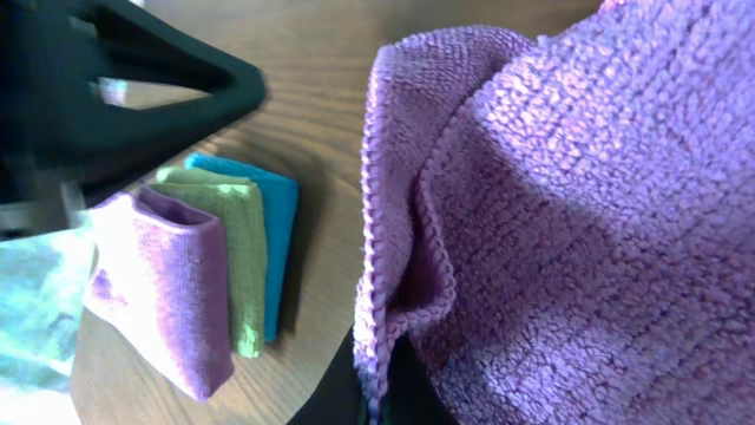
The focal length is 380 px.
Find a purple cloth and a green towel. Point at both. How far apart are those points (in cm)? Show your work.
Purple cloth: at (156, 291), depth ≈ 23.1 cm
Green towel: at (224, 195), depth ≈ 24.8 cm
Offset across the image ≈ 6.9 cm
Depth offset = 24.8 - 23.1 = 1.7 cm
Total distance = √(offset across the image² + depth offset²) = √(6.9² + 1.7²) = 7.1 cm
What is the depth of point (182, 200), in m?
0.264
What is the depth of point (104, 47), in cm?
12.8
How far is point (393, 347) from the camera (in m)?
0.076
